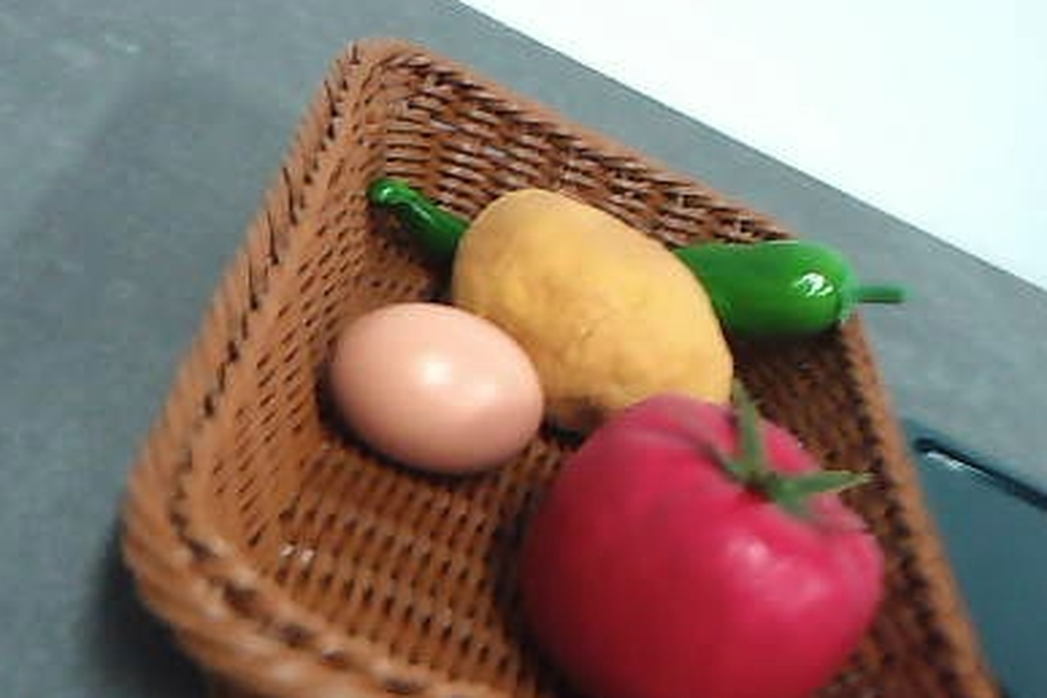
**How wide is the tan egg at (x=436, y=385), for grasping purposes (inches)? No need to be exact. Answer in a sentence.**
The span of the tan egg at (x=436, y=385) from edge to edge is 2 in.

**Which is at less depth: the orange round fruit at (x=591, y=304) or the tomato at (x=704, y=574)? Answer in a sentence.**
Comparing the orange round fruit at (x=591, y=304) and the tomato at (x=704, y=574), the smaller distance from the camera belongs to the tomato.

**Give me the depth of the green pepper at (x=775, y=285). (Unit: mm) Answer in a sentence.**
The green pepper at (x=775, y=285) appears at a camera distance of 400 mm.

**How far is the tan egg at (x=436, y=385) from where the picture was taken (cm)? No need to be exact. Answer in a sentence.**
From where the picture was taken, the tan egg at (x=436, y=385) is about 31 cm away.

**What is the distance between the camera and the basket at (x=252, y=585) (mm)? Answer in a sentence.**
In this image, the depth of the basket at (x=252, y=585) is roughly 206 mm.

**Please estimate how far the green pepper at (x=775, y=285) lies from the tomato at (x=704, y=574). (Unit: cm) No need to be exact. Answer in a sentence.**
A string stretched from the green pepper at (x=775, y=285) to the tomato at (x=704, y=574) would measure 17 cm.

